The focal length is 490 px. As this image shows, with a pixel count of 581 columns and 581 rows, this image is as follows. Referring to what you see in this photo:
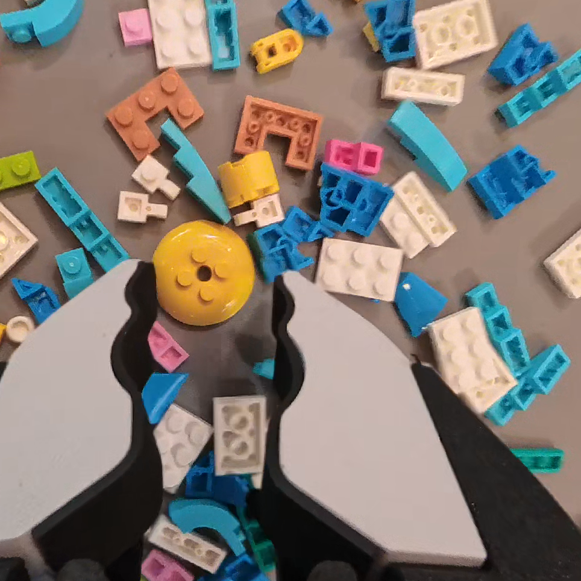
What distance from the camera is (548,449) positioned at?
0.601ft

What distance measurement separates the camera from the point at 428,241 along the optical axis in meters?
0.164

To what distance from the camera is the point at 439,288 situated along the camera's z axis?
0.170 meters

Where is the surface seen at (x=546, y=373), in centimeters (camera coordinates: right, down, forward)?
(8.3, 2.9, 17.9)

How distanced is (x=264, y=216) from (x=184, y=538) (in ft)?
0.337

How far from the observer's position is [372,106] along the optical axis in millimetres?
160

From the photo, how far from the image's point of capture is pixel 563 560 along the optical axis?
67 millimetres

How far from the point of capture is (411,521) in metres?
0.068

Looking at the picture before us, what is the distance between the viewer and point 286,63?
149 millimetres

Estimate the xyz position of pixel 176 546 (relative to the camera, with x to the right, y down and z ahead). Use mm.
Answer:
(-37, 81, 145)

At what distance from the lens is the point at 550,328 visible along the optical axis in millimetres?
182

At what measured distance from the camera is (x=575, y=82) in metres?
0.171

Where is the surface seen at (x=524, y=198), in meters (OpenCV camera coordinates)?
(0.071, -0.028, 0.170)
